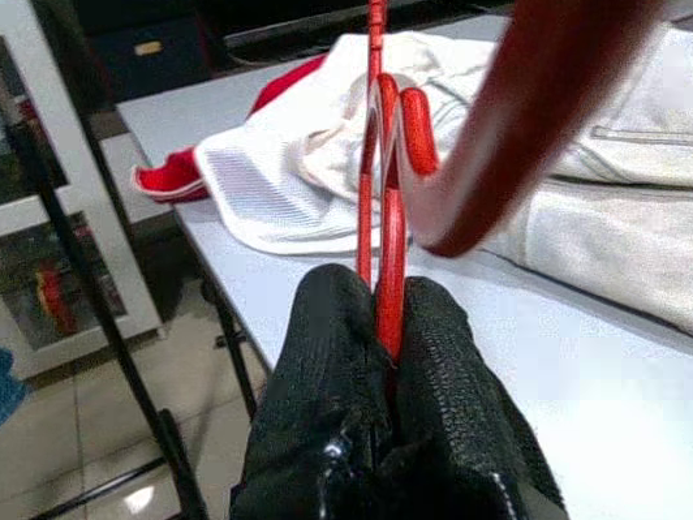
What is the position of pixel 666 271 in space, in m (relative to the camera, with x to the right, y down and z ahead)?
(0.157, 0.006, 0.265)

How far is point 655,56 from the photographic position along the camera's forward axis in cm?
37.8

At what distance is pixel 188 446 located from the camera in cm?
103.9

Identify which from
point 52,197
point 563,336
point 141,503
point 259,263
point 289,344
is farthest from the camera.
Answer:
point 141,503

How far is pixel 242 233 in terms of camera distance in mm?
375

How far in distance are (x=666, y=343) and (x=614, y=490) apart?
8.4 cm

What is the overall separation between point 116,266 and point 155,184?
798 millimetres

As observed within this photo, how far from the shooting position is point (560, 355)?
0.819 ft

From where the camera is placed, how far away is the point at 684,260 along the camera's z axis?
26.6 centimetres

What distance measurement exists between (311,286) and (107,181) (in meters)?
1.163

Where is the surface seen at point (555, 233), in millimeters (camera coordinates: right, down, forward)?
(114, -14, 292)

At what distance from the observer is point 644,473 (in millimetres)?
200

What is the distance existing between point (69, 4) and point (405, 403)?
1132 mm

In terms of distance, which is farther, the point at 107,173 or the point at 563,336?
the point at 107,173

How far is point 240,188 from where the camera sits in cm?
39.7

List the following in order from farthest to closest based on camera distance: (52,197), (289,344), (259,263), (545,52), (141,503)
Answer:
(141,503) → (52,197) → (259,263) → (289,344) → (545,52)

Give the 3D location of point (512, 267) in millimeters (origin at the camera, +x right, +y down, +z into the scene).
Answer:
(94, 4, 305)

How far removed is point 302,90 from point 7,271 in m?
0.954

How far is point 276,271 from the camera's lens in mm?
336

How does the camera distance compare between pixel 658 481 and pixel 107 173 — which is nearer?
pixel 658 481

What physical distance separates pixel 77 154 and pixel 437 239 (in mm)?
1132

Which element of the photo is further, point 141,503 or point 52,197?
point 141,503

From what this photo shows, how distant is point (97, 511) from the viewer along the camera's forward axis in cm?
94.9
